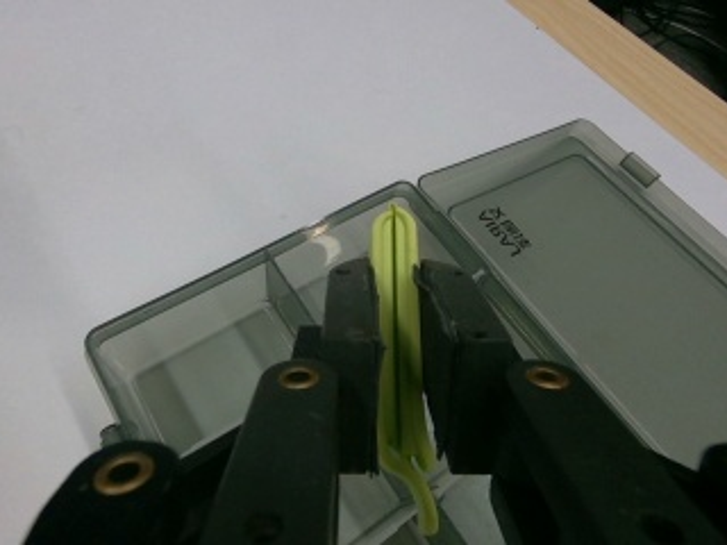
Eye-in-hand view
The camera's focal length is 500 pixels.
hey which is further back, the yellow-green clip located at x=396, y=298 or point x=219, y=407

point x=219, y=407

which is nearer, point x=337, y=398 or point x=53, y=26

point x=337, y=398

From the camera, how far is point x=37, y=78? Give it in millimetres.

256

I need the actual distance from point x=260, y=210 to point x=53, y=26, not the on-screen one. Give it in millimetres.

178

